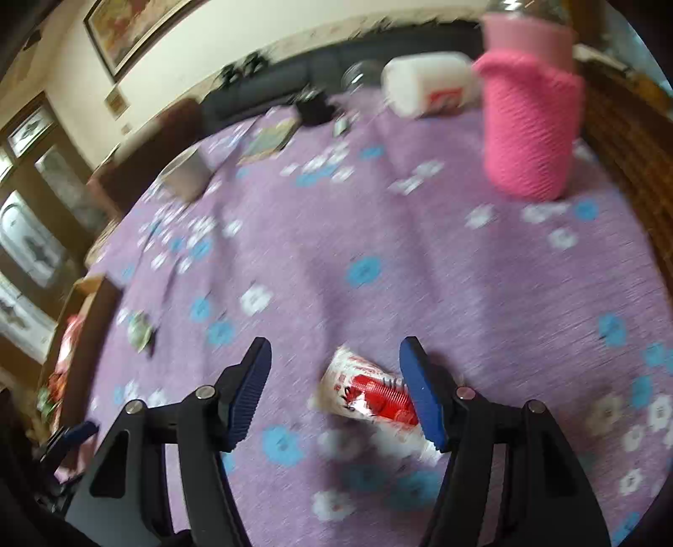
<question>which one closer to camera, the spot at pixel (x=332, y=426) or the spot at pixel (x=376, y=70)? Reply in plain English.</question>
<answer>When the spot at pixel (x=332, y=426) and the spot at pixel (x=376, y=70) are compared by distance to the camera, the closer is the spot at pixel (x=332, y=426).</answer>
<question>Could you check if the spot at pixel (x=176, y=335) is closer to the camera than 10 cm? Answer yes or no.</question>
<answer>no</answer>
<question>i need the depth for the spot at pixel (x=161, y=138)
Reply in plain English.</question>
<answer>The spot at pixel (x=161, y=138) has a depth from the camera of 114.8 cm.</answer>
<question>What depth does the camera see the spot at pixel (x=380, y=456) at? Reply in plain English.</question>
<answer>Along the camera's viewing axis, the spot at pixel (x=380, y=456) is 10.2 cm out.</answer>
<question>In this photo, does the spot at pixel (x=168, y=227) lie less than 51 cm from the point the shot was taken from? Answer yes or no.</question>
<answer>yes</answer>
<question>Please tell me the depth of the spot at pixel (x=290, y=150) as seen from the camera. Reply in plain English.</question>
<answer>In this image, the depth of the spot at pixel (x=290, y=150) is roughly 32.7 cm.</answer>
